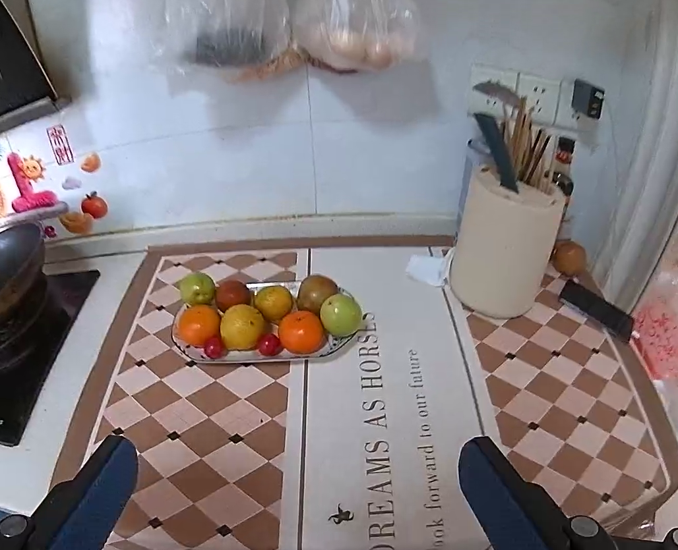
Q1. Depth estimate for the white oblong plate at (194, 354), please. Use a full sentence.
A1. The white oblong plate at (194, 354) lies at roughly 54.0 centimetres from the camera.

Q2. I need to know if the cream utensil holder at (504, 246) is closer than 30 centimetres to the camera.
A2. no

Q3. Say how far the cream utensil holder at (504, 246) is from the spot at (267, 31). Use a full sentence.
A3. The Euclidean distance from the cream utensil holder at (504, 246) to the spot at (267, 31) measures 44.4 centimetres.

Q4. Which lies at the greater depth: the black phone at (597, 308) or the spot at (438, 496)? Use a full sentence.
A4. Looking at the black phone at (597, 308) and the spot at (438, 496), the one further back is the black phone at (597, 308).

Q5. Depth estimate for the spot at (267, 31), please. Use a full sentence.
A5. Measured from the camera, the spot at (267, 31) is 48.6 centimetres away.

